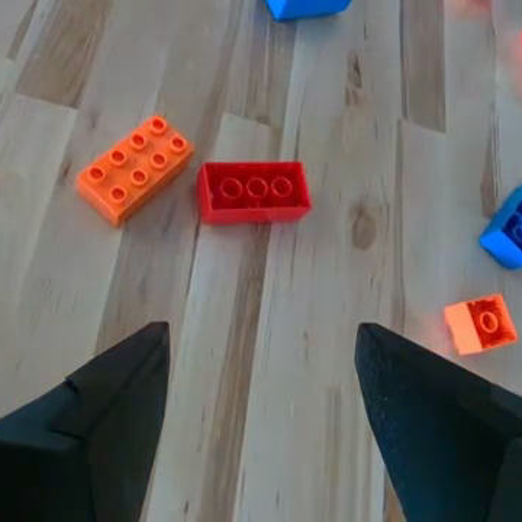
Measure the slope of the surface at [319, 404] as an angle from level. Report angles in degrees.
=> 0
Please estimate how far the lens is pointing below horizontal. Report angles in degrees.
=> 64
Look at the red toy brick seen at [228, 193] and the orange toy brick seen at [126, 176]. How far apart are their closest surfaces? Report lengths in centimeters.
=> 1
